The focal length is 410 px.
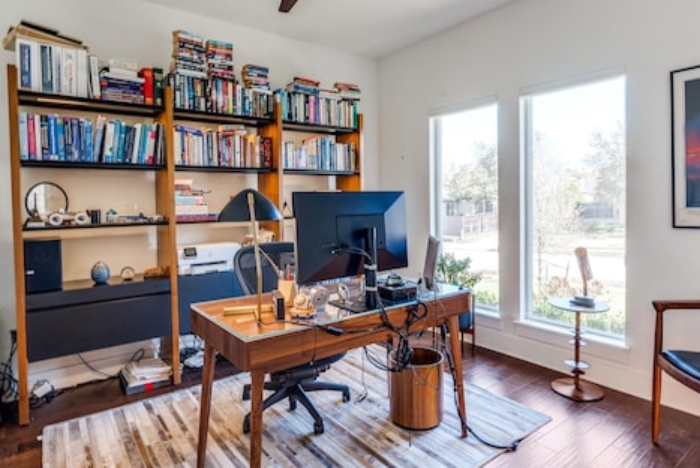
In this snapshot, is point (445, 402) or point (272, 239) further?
point (272, 239)

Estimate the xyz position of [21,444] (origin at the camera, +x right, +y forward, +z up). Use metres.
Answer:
(-1.74, 2.25, -1.11)

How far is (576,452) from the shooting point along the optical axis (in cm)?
209

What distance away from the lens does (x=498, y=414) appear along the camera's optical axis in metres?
2.46

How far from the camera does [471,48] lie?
3.46m

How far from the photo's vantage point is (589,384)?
282 centimetres

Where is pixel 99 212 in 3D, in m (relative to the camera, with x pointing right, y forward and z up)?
(-1.68, 2.77, 0.15)

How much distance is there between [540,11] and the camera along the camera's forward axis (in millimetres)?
2960

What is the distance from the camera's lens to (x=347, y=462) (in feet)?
6.69

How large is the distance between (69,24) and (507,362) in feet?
13.3

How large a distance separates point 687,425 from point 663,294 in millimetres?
719

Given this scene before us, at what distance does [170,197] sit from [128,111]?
2.41 ft

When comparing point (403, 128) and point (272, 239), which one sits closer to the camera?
point (272, 239)

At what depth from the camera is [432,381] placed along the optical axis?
2268mm

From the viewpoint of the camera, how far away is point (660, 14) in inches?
94.1

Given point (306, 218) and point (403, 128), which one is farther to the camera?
point (403, 128)

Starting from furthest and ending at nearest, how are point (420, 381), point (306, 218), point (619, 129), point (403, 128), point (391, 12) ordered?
point (403, 128)
point (391, 12)
point (619, 129)
point (420, 381)
point (306, 218)

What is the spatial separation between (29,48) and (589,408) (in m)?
3.97

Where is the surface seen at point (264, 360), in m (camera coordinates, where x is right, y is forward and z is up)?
(-0.32, 1.58, -0.48)

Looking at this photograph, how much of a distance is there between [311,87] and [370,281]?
231 cm

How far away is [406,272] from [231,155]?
2.26 m

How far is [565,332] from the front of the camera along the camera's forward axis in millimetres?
3016

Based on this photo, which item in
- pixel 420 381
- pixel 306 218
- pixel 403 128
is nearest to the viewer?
pixel 306 218
